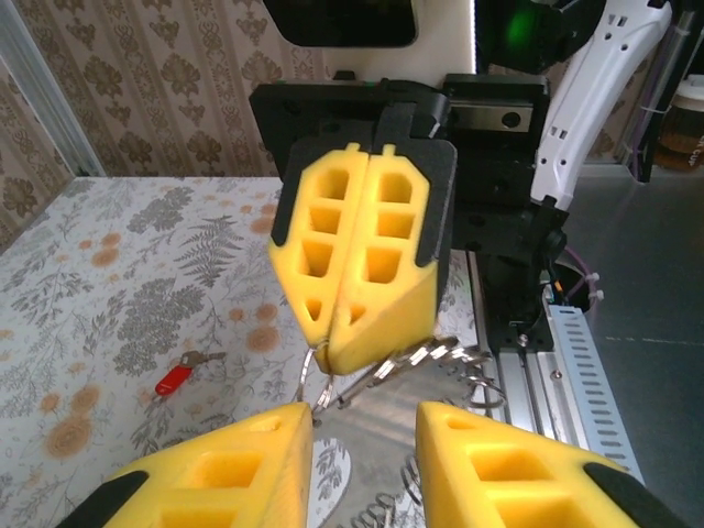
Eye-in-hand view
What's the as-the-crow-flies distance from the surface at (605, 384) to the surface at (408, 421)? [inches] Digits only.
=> 16
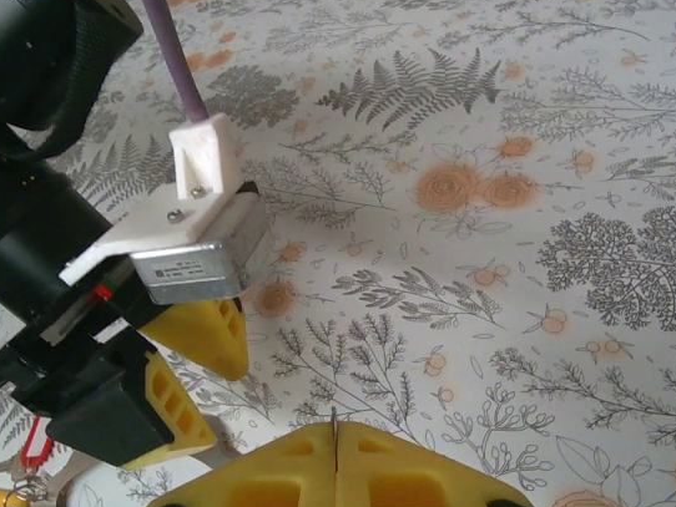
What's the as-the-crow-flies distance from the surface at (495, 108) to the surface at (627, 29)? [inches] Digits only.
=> 5
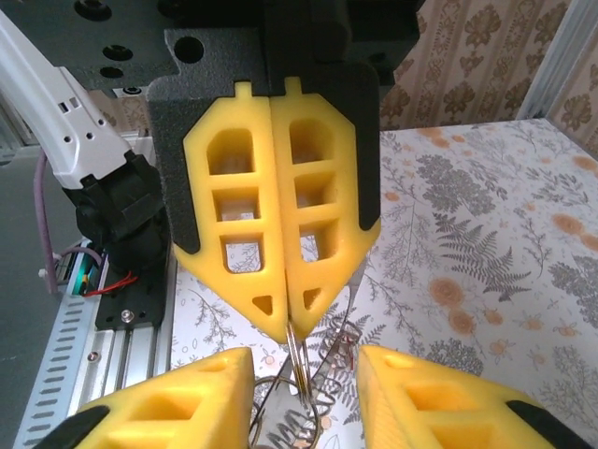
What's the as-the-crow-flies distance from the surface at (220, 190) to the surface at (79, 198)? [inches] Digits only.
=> 13
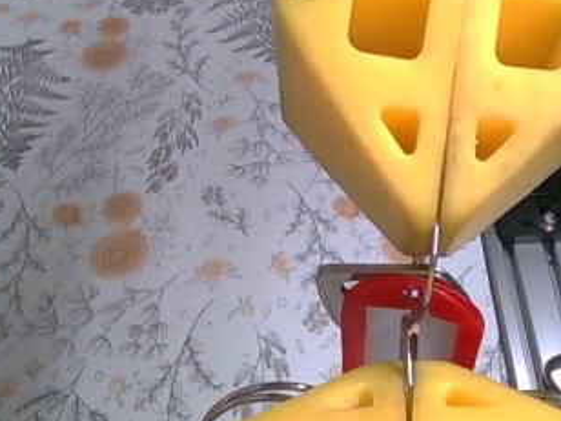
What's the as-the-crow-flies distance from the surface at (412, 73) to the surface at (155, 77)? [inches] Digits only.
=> 22
